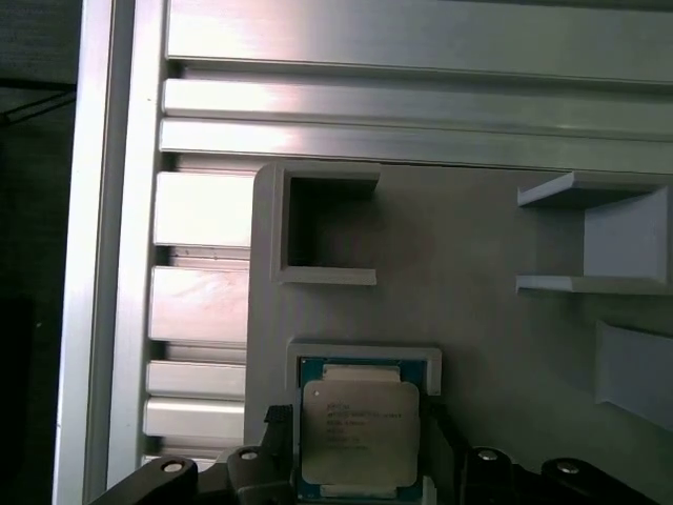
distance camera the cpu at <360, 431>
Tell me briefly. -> Looking through the camera, the cpu at <360, 431> is about 15.0 centimetres away.
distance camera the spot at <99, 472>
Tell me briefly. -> Looking through the camera, the spot at <99, 472> is about 17.5 centimetres away.
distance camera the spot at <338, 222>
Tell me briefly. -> Looking through the camera, the spot at <338, 222> is about 16.8 centimetres away.
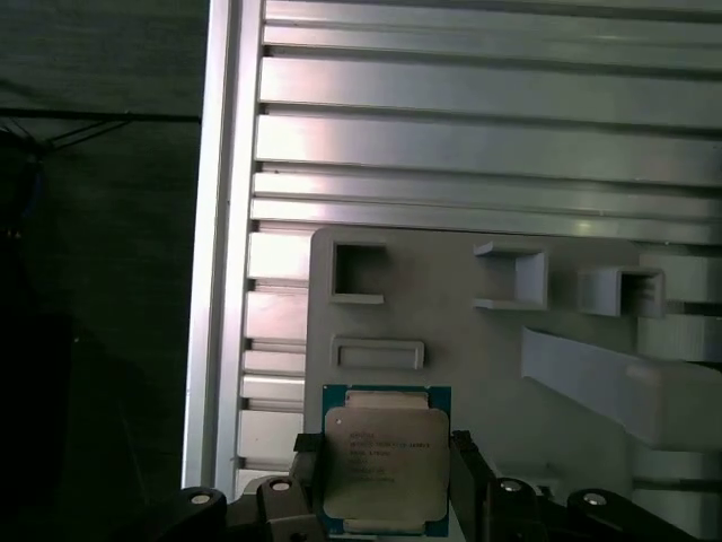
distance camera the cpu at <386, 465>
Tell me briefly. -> Looking through the camera, the cpu at <386, 465> is about 14.9 centimetres away.
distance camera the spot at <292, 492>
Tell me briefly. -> Looking through the camera, the spot at <292, 492> is about 10.6 centimetres away.
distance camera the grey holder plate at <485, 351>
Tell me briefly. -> Looking through the camera, the grey holder plate at <485, 351> is about 29.3 centimetres away.
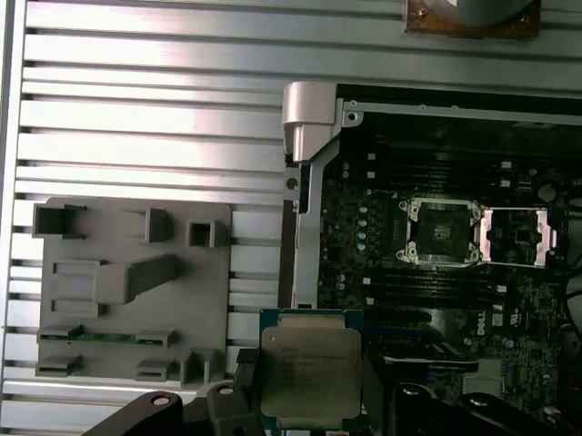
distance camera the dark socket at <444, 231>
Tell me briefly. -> Looking through the camera, the dark socket at <444, 231> is about 40.1 centimetres away.
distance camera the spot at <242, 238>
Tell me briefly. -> Looking through the camera, the spot at <242, 238> is about 42.8 centimetres away.
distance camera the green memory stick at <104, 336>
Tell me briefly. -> Looking through the camera, the green memory stick at <104, 336> is about 40.7 centimetres away.
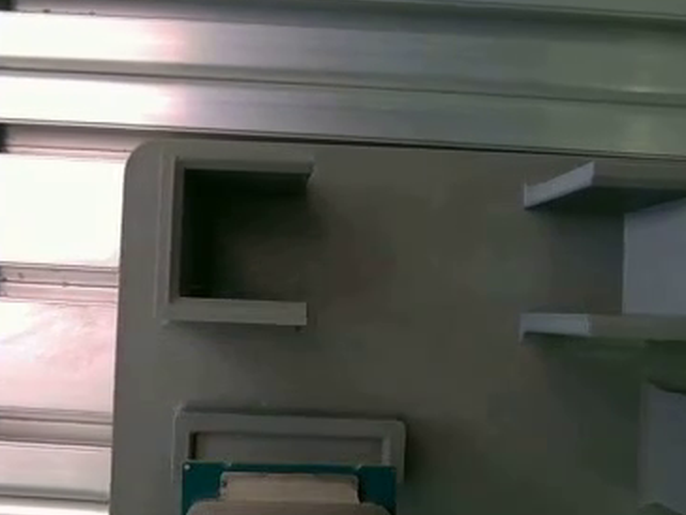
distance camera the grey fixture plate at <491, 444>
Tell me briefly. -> Looking through the camera, the grey fixture plate at <491, 444> is about 20.4 centimetres away.
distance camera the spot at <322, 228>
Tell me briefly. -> Looking through the camera, the spot at <322, 228> is about 20.1 centimetres away.
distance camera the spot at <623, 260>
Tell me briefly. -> Looking through the camera, the spot at <623, 260> is about 21.2 centimetres away.
